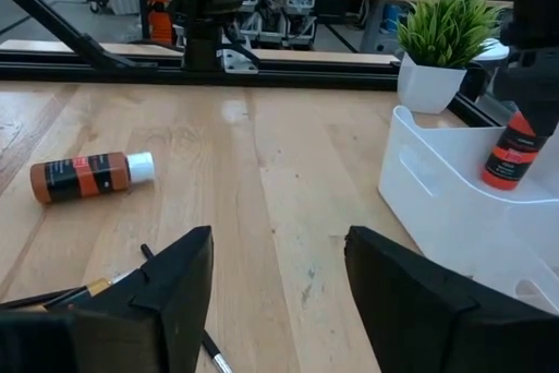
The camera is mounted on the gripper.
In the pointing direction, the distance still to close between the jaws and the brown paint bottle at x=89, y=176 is 7.1 inches.
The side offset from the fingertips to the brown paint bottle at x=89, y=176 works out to 5.5 inches left.
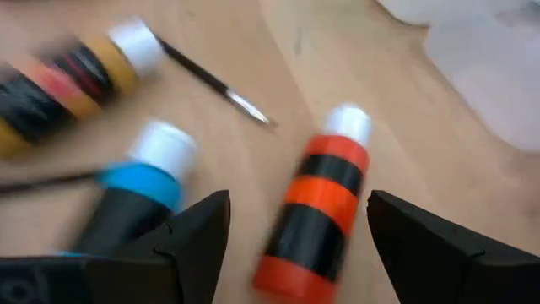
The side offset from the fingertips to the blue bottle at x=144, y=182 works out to 2.3 inches left.
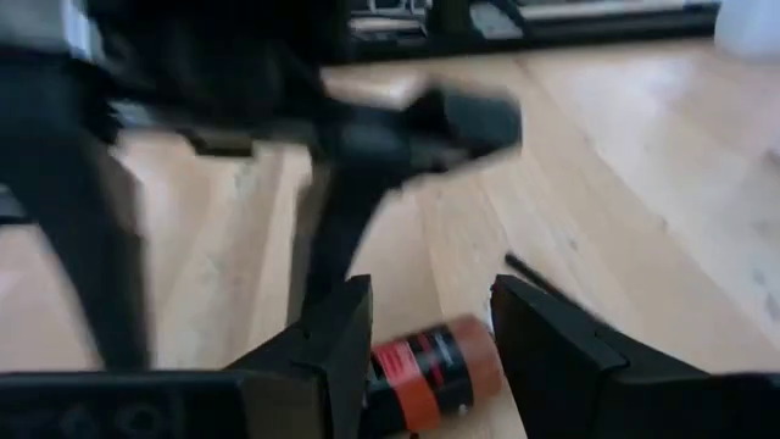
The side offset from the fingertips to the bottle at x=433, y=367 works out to 0.2 inches right.
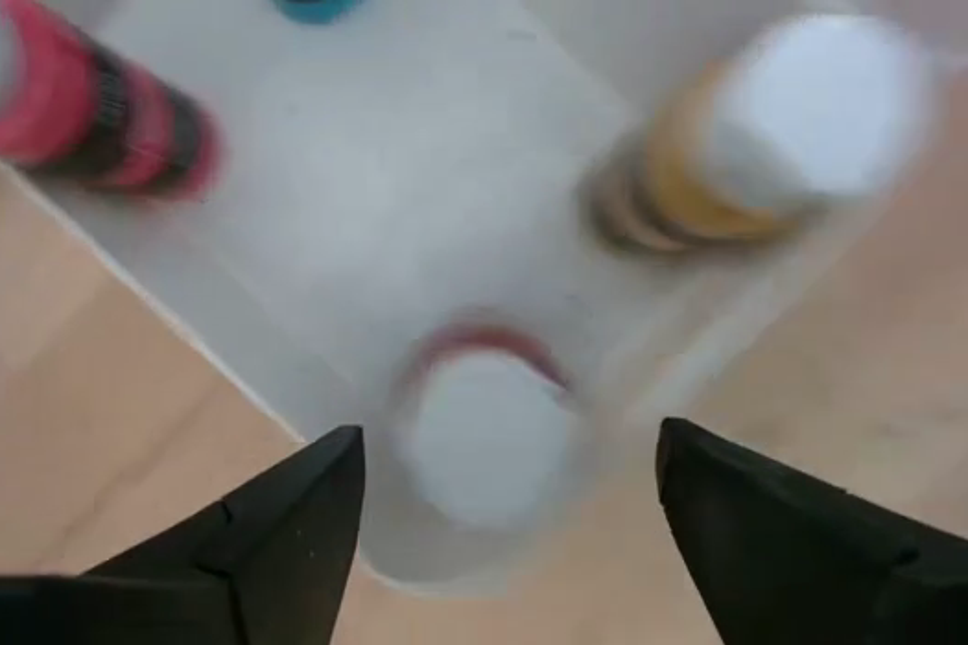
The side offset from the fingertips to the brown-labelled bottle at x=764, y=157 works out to 1.5 inches right.
